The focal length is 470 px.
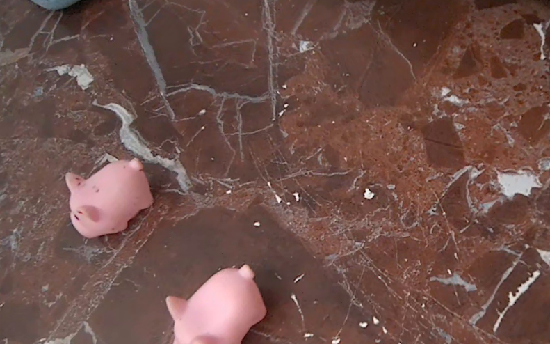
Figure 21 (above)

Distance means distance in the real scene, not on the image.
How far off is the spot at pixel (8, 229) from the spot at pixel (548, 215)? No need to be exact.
33 cm.

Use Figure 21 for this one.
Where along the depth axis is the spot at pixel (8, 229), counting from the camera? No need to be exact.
36 cm.

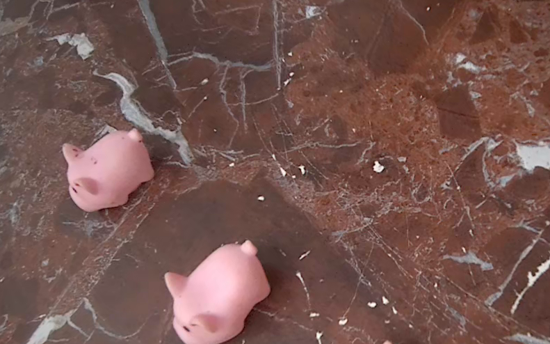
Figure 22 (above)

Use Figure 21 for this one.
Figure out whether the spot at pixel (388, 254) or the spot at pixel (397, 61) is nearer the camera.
The spot at pixel (388, 254).

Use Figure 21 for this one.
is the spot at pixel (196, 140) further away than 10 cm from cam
Yep.

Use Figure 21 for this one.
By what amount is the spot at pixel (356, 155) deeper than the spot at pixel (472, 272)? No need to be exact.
6 cm.

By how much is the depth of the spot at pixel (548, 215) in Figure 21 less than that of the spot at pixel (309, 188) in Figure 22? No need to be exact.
5 cm.

